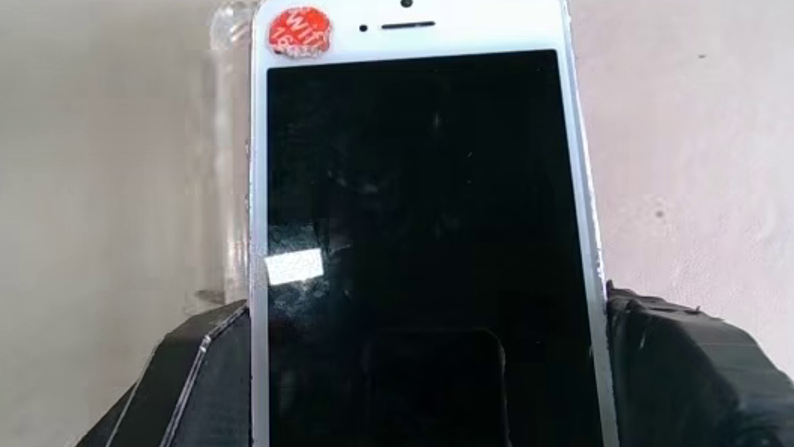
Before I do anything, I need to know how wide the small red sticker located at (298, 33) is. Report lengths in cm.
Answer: 1.1 centimetres
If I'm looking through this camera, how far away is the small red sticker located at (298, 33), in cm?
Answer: 10.9 centimetres
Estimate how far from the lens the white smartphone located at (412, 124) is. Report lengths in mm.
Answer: 104 millimetres
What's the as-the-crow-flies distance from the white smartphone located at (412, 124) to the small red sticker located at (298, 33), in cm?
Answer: 2.8 centimetres
